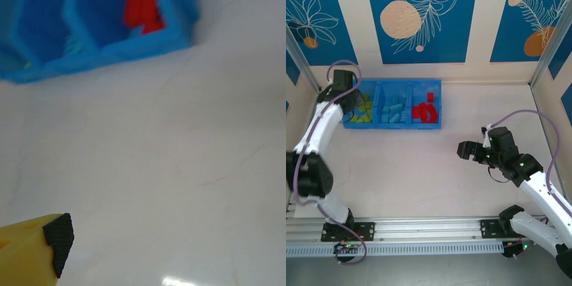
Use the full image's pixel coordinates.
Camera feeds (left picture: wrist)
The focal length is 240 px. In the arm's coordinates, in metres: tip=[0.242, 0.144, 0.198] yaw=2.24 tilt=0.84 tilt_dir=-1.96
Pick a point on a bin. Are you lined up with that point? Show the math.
Bin: pixel (78, 56)
Spot straight below the gripper: (263, 210)
Gap right in the picture ~ -0.262 m
Gap up in the picture ~ 0.239 m
Picture right, in the arm's axes = (cos(yaw), sin(yaw)) = (cos(2.24), sin(2.24)) = (-0.620, 0.784)
Picture up, in the arm's axes = (-sin(yaw), cos(yaw)) = (-0.784, -0.620)
Move = gap right * picture right + gap up * picture up = -0.262 * (-0.620, 0.784) + 0.239 * (-0.784, -0.620) = (-0.025, -0.354) m
Target = tip + move = (0.242, 0.144) + (-0.025, -0.354) = (0.217, -0.210) m
Length of the move = sqrt((-0.025)**2 + (-0.354)**2) = 0.355 m
Lined up (within 0.02 m)? 0.355 >= 0.02, so no
